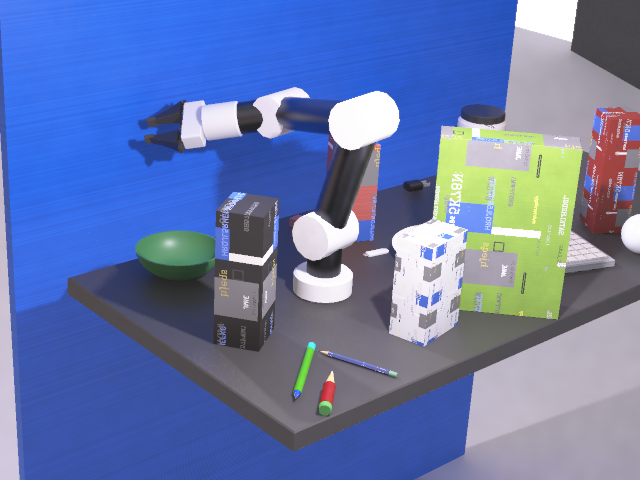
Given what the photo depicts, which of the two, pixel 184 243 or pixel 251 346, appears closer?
pixel 251 346

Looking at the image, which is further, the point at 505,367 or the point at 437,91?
the point at 505,367

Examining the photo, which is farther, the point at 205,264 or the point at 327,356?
the point at 205,264

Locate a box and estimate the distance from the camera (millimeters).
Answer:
[245, 270], 1619 millimeters

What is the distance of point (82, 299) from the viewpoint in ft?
5.980

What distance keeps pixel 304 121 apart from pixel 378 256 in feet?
0.928

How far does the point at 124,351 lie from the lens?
85.58 inches

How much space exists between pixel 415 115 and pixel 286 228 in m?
0.543

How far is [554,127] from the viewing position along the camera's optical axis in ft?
18.156

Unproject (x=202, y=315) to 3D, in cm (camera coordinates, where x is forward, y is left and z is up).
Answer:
(175.3, 17.0, -10.9)

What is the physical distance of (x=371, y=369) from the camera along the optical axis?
5.344 ft

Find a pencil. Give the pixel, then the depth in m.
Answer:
(360, 364), 1.635 m

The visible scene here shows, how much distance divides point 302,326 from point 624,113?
2.355ft

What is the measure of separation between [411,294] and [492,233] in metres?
0.166

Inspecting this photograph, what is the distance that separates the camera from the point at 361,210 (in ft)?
6.577

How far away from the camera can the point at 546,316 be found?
179.9cm

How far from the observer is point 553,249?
175.6 centimetres

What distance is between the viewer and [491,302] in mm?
1800

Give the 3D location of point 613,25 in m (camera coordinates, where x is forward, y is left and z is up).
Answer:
(6.396, -1.548, 1.131)
